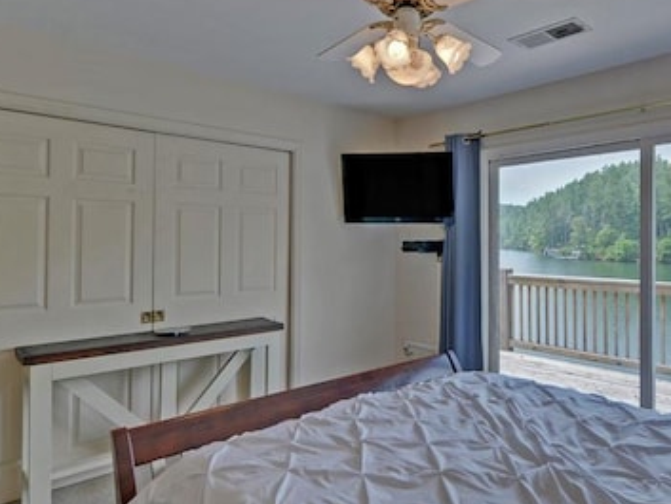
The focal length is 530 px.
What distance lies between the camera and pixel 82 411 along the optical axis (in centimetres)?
334

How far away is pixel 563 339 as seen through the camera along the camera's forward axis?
12.0 feet

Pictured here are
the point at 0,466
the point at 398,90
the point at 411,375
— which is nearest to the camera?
the point at 411,375

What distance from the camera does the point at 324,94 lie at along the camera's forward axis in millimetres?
3866

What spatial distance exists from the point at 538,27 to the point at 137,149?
2395 mm

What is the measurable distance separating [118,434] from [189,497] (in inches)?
15.9

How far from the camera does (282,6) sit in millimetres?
2448

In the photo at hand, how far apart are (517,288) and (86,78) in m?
3.06

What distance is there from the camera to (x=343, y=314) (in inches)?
169

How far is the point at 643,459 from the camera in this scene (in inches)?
57.9

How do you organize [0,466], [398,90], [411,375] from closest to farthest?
[411,375], [0,466], [398,90]

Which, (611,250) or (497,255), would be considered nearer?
(611,250)

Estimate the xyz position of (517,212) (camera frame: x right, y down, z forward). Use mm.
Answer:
(1358, -296, 3760)

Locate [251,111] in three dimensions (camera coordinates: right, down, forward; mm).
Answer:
(-534, -963, 3778)

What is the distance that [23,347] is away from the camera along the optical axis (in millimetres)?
3121

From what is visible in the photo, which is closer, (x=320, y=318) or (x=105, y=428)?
(x=105, y=428)

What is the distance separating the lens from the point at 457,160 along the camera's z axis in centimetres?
383

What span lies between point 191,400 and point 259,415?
167cm

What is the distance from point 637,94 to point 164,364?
10.7ft

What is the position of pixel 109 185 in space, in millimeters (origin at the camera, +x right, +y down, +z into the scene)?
(-1244, -389, 3357)

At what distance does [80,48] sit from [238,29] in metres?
0.97

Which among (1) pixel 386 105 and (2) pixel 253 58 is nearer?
(2) pixel 253 58

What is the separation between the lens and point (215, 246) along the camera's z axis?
3.73 m
